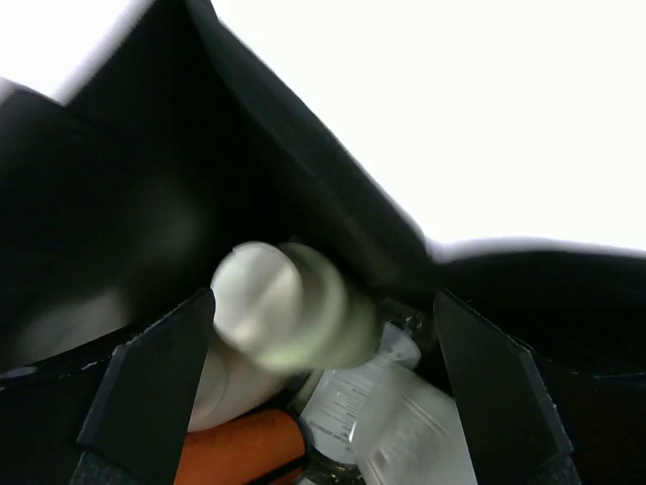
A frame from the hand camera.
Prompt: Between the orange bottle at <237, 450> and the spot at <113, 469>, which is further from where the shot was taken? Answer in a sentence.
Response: Comparing how far the spot at <113, 469> and the orange bottle at <237, 450> are from the camera, the farther is the orange bottle at <237, 450>.

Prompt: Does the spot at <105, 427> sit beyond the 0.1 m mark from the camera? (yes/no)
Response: no

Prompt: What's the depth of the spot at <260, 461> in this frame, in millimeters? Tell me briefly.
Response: The depth of the spot at <260, 461> is 266 mm.

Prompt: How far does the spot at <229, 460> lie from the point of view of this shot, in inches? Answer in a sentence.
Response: Relative to the camera, the spot at <229, 460> sits at a depth of 9.8 in.

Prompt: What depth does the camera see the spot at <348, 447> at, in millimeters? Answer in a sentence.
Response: The distance between the lens and the spot at <348, 447> is 308 mm.

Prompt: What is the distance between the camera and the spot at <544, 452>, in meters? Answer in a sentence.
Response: From the lens, the spot at <544, 452> is about 0.074 m away.

